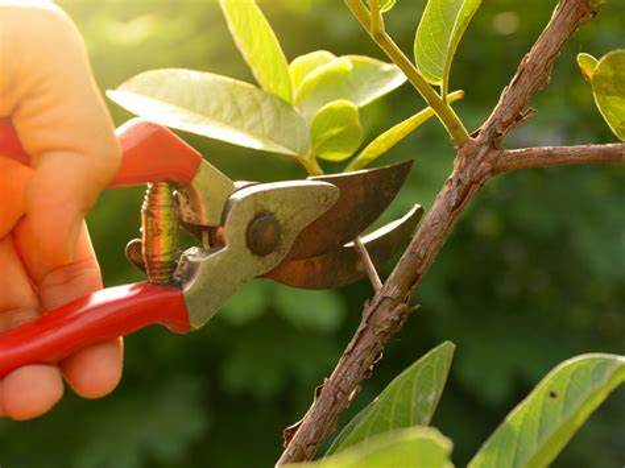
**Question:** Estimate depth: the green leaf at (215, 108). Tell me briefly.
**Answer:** About 20.3 inches.

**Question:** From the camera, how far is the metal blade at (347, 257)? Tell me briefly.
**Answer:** Somewhere near 22.2 inches.

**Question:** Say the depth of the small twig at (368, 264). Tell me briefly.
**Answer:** 21.3 inches.

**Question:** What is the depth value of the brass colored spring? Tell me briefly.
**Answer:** About 20.6 inches.

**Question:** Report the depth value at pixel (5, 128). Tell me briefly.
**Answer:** I'd estimate 19.5 inches.

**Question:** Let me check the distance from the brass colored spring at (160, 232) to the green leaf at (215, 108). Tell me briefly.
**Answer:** Roughly 1.8 inches in a straight line.

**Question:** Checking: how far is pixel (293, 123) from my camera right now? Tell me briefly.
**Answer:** Looks like 20.6 inches.

